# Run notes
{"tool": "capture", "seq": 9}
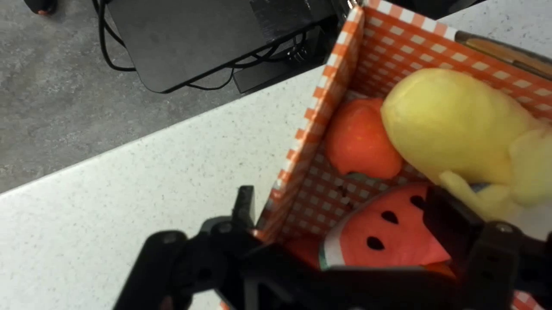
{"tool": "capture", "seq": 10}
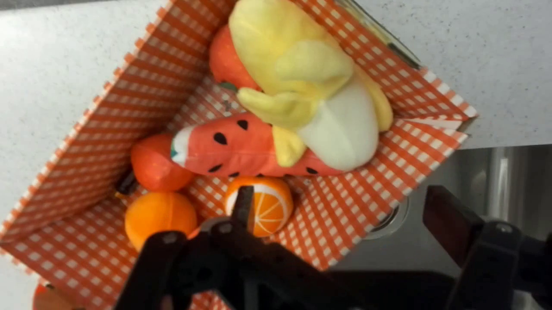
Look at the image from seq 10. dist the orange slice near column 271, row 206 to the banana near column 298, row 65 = 12 cm
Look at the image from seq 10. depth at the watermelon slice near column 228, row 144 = 22 cm
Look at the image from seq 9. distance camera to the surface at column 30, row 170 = 120 cm
